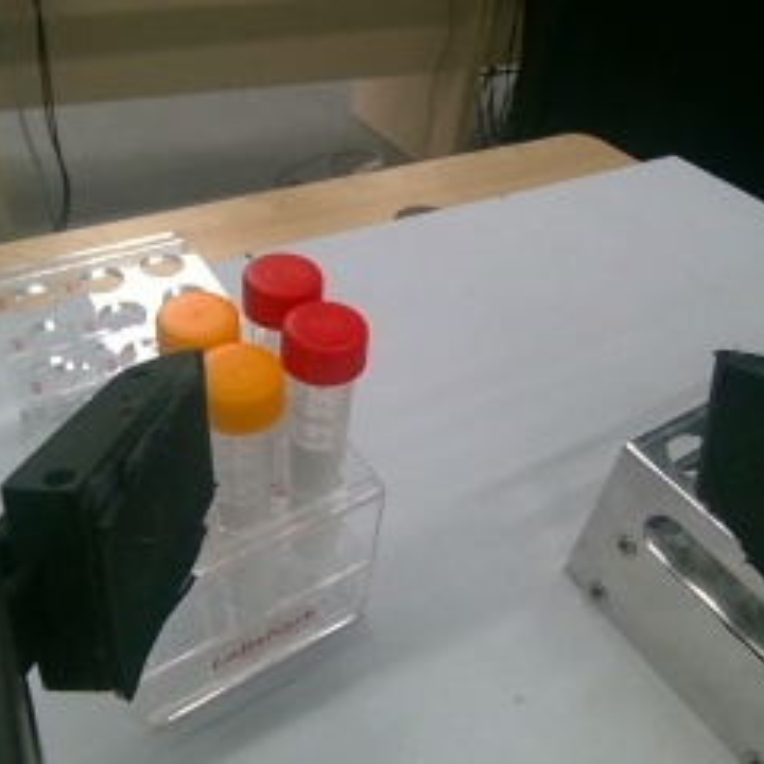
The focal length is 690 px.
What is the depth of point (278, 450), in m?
0.185
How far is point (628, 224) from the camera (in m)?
0.491
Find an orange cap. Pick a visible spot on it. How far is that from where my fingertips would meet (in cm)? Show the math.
Where the fingertips would meet: pixel (446, 394), depth ≈ 11.2 cm
Orange cap: pixel (243, 367), depth ≈ 15.8 cm
Ahead = object depth - fingertip depth = 15.8 - 11.2 = 4.6 cm
Right of the fingertips ≈ -4.2 cm
Down from the fingertips ≈ -0.5 cm
Distance = √(ahead² + right² + down²) = √(4.6² + (-4.2)² + (-0.5)²) = 6.2 cm
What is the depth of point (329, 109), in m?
2.385
